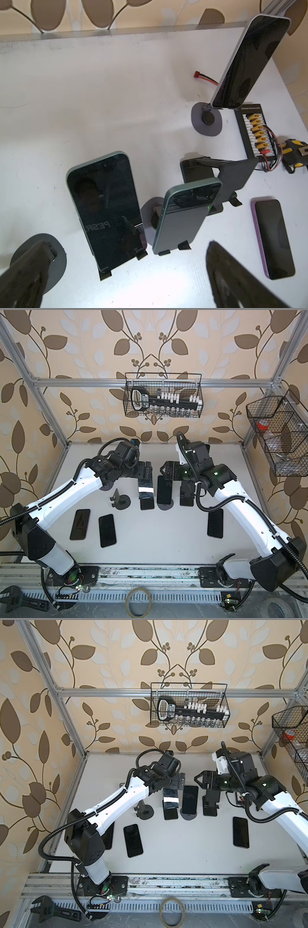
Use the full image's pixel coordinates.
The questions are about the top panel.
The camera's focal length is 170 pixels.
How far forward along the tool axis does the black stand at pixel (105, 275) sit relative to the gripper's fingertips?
roughly 75 mm

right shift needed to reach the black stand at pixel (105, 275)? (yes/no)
no

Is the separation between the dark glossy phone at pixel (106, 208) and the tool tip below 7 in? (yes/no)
yes

